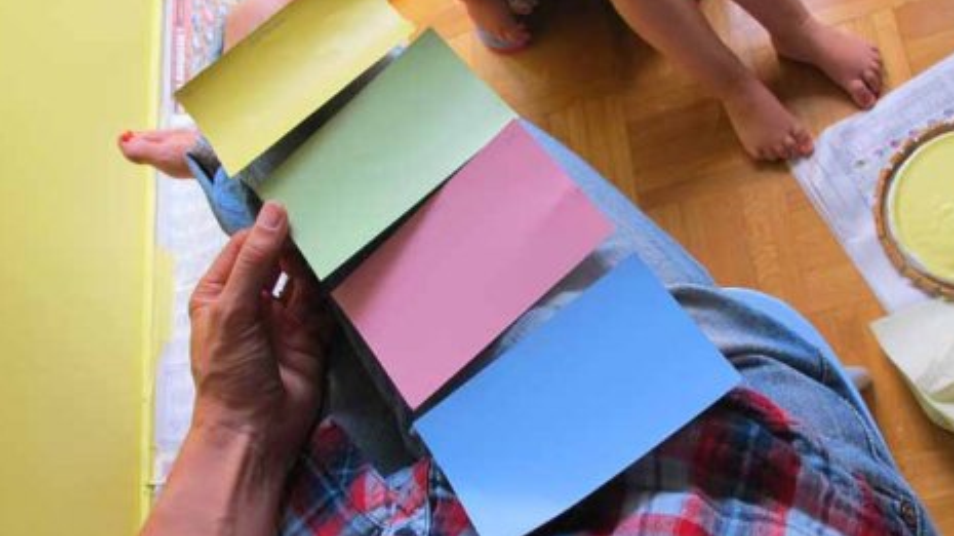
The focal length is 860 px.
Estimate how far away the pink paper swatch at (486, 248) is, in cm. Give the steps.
Edge pixels: (369, 352), (567, 173)
Physical span ≈ 19.0 cm
Span in the image = √((567 - 369)² + (352 - 173)²) = 267 px
Depth = focal length · physical span / span in the image = 860 · 19.0 / 267 = 61.2 cm
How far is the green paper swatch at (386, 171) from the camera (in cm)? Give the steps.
Edge pixels: (293, 242), (474, 72)
Physical span ≈ 18.2 cm
Span in the image = √((474 - 293)² + (242 - 72)²) = 248 px
Depth = focal length · physical span / span in the image = 860 · 18.2 / 248 = 63.1 cm
